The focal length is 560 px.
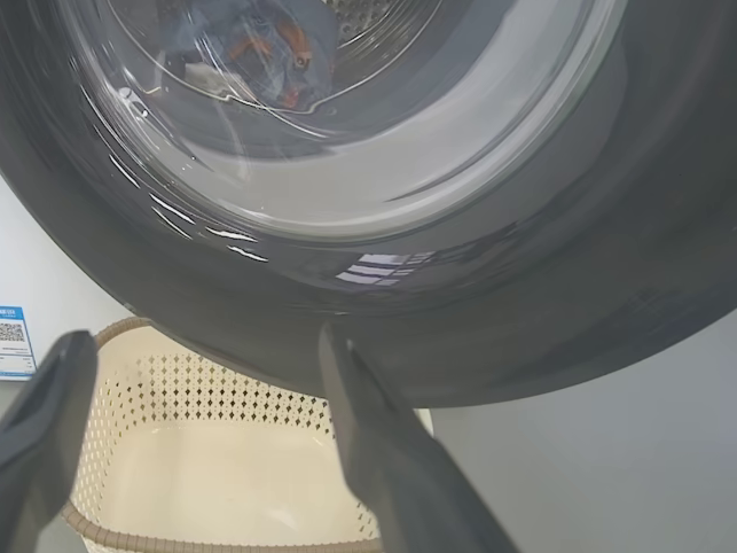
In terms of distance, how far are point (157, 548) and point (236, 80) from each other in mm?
354

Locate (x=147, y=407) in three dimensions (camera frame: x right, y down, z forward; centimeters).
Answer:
(-20.8, 12.8, 51.3)

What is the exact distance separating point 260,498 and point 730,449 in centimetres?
50.7

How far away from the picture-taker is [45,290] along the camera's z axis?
43.6 cm

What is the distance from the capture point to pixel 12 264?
0.410 m

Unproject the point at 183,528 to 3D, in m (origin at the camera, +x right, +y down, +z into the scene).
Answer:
(-0.155, 0.217, 0.469)

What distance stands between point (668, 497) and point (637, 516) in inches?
1.90

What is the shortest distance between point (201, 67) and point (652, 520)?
582mm

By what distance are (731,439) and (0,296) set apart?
30.14 inches

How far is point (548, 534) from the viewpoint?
1.842ft

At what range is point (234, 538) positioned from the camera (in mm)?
477

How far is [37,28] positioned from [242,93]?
0.623ft

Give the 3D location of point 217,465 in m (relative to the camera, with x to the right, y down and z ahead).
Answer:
(-0.141, 0.180, 0.524)

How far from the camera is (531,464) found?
61.7cm

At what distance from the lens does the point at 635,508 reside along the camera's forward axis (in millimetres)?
609

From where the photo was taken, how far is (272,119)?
42.6 centimetres

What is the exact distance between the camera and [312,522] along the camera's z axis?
506mm

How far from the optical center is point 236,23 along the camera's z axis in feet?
1.468
